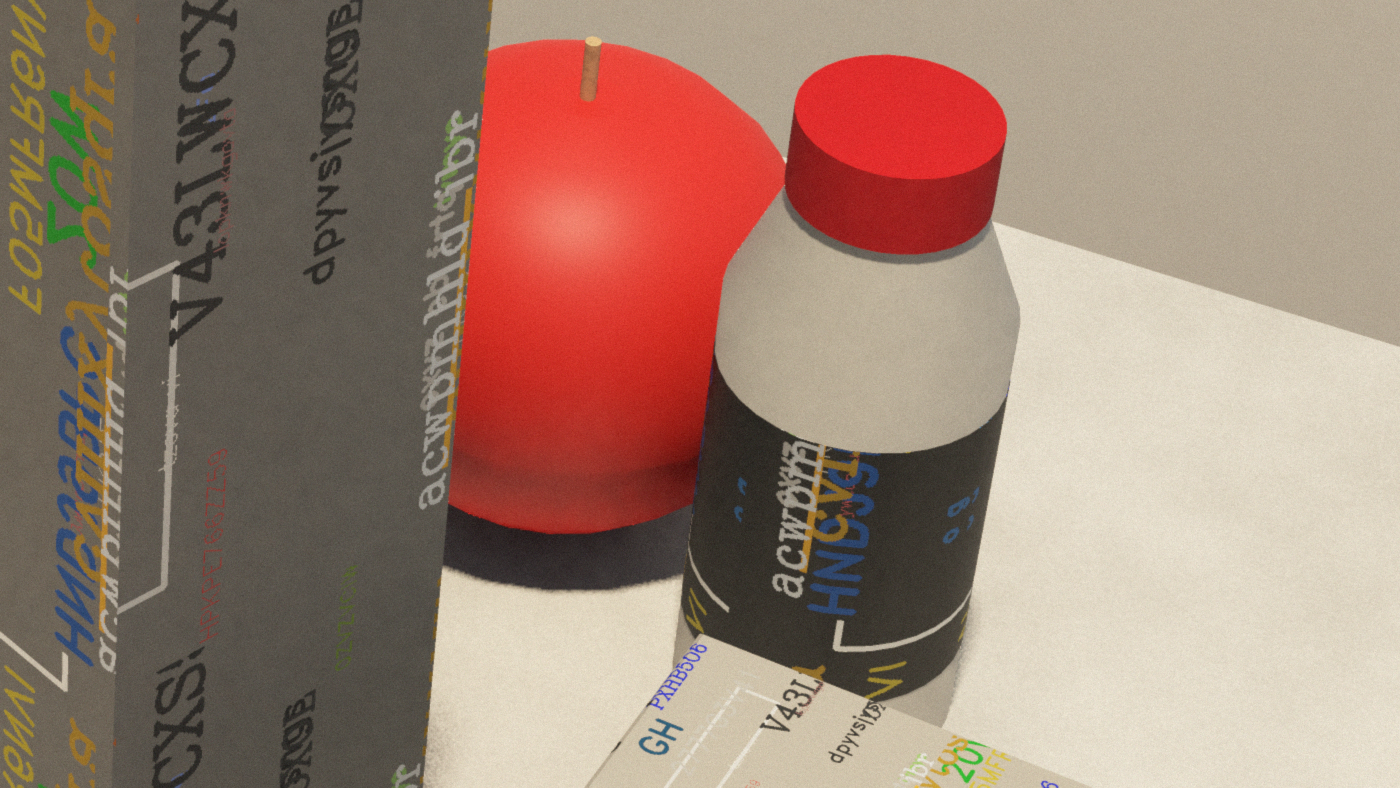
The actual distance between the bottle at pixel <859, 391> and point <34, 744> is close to 0.13 m.
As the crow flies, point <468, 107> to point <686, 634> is 0.15 m.
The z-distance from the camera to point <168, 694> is 0.58 m.
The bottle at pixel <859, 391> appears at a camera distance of 0.65 m.
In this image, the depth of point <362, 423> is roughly 0.58 m.
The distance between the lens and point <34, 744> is 0.59 m.
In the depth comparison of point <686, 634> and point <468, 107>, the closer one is point <468, 107>.
